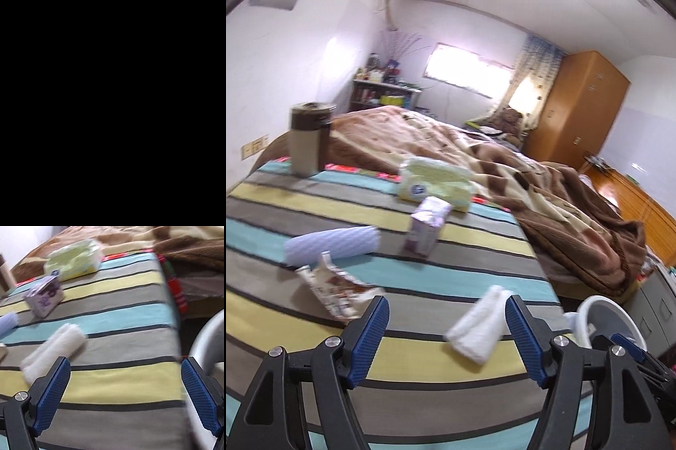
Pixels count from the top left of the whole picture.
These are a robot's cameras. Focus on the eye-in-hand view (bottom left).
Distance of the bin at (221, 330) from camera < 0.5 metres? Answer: Yes.
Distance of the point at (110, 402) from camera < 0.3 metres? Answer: Yes.
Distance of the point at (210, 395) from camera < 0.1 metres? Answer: Yes.
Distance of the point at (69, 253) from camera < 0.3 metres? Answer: No.
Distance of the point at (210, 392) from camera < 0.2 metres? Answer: Yes.
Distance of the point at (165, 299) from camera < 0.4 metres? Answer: Yes.
